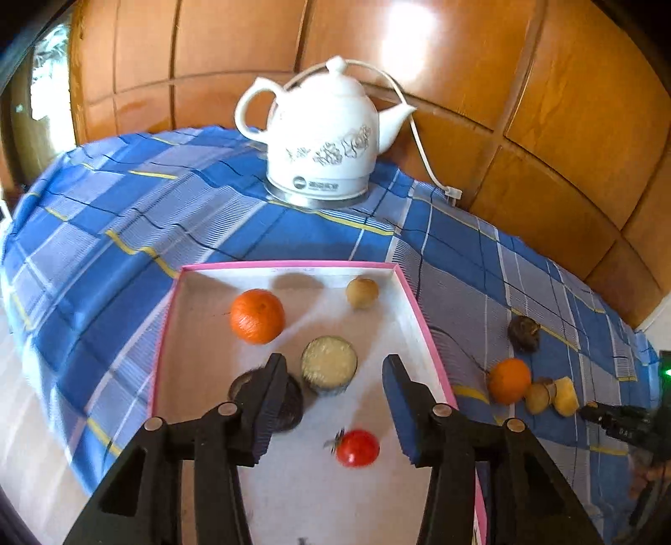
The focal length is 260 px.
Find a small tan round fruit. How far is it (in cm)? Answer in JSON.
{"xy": [362, 294], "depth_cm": 20.8}
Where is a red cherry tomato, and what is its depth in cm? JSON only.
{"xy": [357, 447], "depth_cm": 12.7}
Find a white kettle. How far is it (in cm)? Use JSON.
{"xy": [323, 138], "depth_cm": 25.3}
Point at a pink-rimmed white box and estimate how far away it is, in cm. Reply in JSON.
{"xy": [289, 264], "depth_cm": 20.7}
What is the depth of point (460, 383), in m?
0.169
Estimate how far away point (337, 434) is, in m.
0.150
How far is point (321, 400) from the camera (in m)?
0.164
